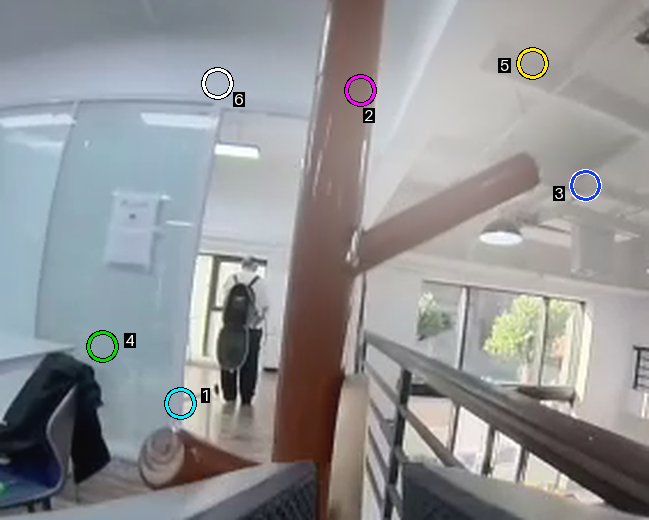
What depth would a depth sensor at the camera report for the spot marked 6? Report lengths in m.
2.23 metres
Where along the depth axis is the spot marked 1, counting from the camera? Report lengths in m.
2.03 metres
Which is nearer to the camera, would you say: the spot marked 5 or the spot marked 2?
The spot marked 2
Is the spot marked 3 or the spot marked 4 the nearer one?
The spot marked 4
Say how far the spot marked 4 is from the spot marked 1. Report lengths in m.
0.65 metres
